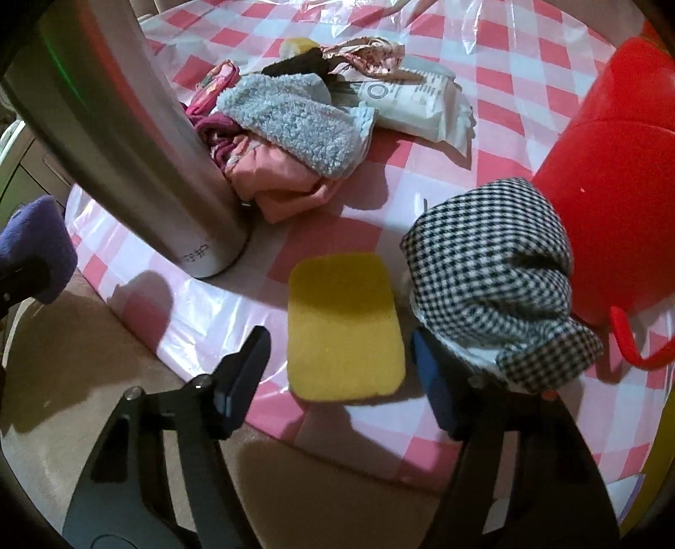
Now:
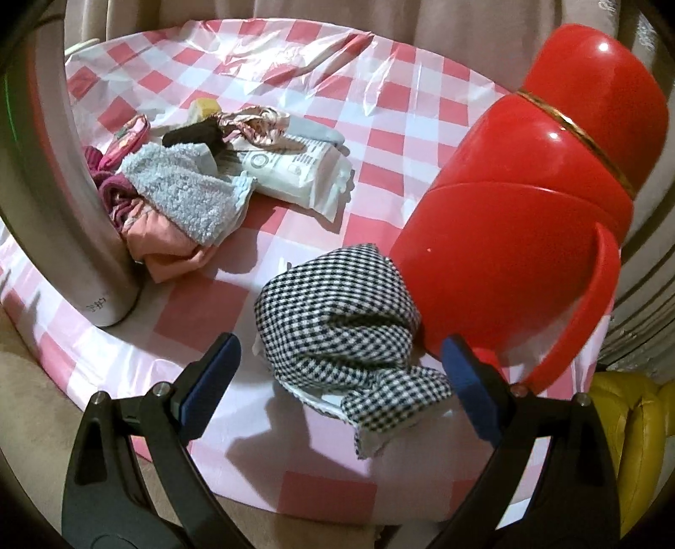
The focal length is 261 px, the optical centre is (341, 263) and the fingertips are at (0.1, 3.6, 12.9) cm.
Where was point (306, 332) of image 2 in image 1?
[485, 271]
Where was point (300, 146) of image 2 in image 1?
[418, 77]
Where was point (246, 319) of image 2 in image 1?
[381, 260]
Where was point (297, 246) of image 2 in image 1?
[430, 181]
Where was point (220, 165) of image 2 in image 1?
[333, 96]
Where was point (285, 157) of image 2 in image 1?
[406, 87]
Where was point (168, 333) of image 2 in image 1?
[285, 279]
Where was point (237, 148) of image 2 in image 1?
[349, 79]
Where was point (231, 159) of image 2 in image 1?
[344, 91]
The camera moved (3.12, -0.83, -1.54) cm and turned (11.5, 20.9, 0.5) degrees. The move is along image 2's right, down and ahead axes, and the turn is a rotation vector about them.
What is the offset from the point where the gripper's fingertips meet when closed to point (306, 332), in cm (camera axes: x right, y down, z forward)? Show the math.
Match in image 1: (485, 271)
Lens distortion: too large to triangulate
Depth ≈ 10.2 cm
Right of the camera = (x - centre x) × depth / focal length = (306 - 341) × 10.2 / 261 = -1.4 cm
Down from the camera = (y - centre y) × depth / focal length = (332 - 263) × 10.2 / 261 = 2.7 cm
Offset = (right, down, depth) - fingertips = (-1.4, 2.7, 10.2) - (0.1, 3.6, 12.9) = (-1.5, -0.9, -2.7) cm
Between the fingers? maybe
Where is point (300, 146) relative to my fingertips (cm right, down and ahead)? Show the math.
Match in image 1: (418, 77)
Lens distortion: too large to triangulate
Depth ≈ 22.2 cm
Right of the camera ≈ -3.8 cm
Down from the camera ≈ -10.8 cm
Offset = (right, down, depth) - fingertips = (-3.8, -10.8, 22.2) - (0.1, 3.6, 12.9) = (-3.9, -14.4, 9.3) cm
Between the fingers? no
